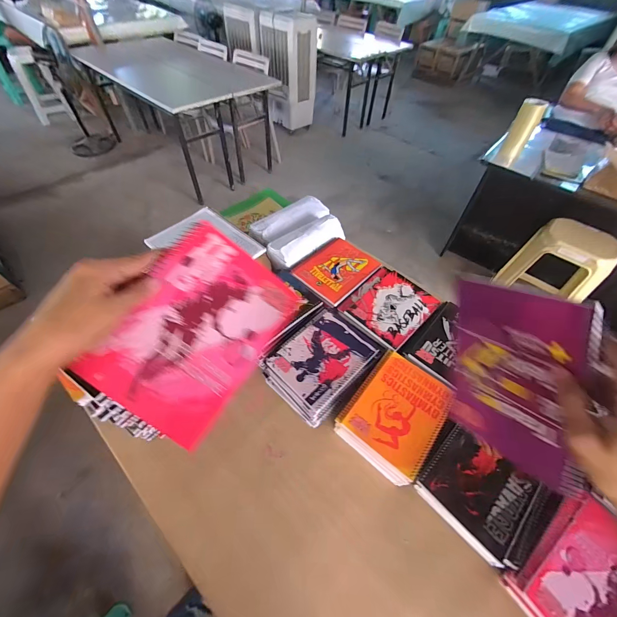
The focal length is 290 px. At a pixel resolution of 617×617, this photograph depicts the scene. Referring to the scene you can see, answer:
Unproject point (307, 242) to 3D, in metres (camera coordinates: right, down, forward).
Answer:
(-0.003, -0.189, 0.833)

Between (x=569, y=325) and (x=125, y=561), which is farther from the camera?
(x=125, y=561)

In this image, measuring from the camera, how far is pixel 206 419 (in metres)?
0.283

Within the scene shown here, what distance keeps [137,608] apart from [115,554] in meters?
0.206

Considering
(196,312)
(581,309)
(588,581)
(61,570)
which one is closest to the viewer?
(581,309)

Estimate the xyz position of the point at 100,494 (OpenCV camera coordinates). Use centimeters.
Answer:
(-87.2, 77.7, 121.8)

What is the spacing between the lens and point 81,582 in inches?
44.12

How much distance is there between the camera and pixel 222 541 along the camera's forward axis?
19.83 inches

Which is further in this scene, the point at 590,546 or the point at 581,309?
the point at 590,546

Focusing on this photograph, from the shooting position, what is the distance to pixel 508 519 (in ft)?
1.543

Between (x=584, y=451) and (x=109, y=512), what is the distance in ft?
5.270

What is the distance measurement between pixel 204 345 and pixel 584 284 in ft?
6.603

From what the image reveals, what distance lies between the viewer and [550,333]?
0.253m

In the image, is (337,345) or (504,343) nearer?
(504,343)

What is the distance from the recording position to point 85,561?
1144 millimetres

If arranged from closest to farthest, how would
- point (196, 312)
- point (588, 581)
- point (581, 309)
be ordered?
point (581, 309) < point (196, 312) < point (588, 581)

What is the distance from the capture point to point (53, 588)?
109.9 centimetres

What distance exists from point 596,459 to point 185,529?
584 mm

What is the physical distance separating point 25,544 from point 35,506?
0.407 ft

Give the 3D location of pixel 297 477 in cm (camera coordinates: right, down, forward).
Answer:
(-2.1, 32.6, 56.3)

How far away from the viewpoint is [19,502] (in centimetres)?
114.3

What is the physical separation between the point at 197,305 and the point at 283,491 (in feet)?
1.412

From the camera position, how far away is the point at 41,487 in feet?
3.843
